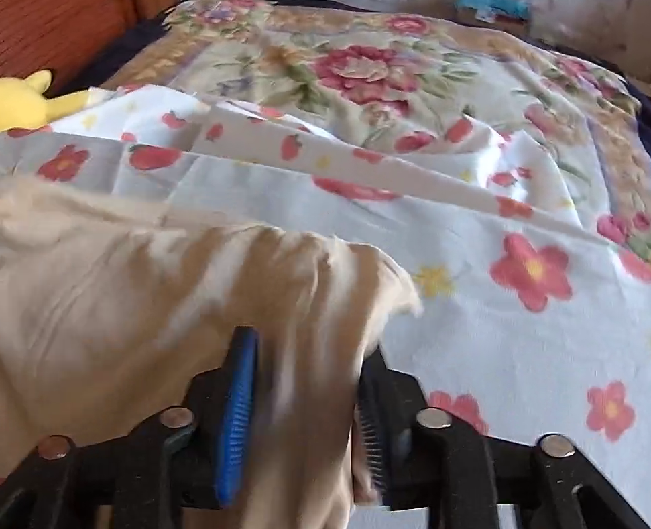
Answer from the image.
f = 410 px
Input: Where in the image can you see a beige garment? (Use "can't see it" if it's out of view.)
Output: (120, 304)
Input: What's the straight distance from the floral blanket located at (374, 68) over to the spot at pixel (346, 323)? I need it in centimeters. A rough figure will do. (Use "can't see it" if it's out of view.)
Output: 90 centimetres.
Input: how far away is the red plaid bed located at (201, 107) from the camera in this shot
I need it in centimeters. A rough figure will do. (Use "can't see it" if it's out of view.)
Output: can't see it
Input: Judging by depth only, is the spot at pixel (608, 141) nearer to the viewer than the spot at pixel (62, 396)?
Output: No.
Input: what is distance of the spot at pixel (127, 9) to the camera
I need it in centimeters. A rough figure will do.
Output: 100 centimetres.
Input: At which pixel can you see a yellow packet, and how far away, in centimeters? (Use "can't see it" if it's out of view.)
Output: can't see it
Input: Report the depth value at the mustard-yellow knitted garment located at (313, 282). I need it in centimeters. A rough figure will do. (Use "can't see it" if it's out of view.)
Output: can't see it
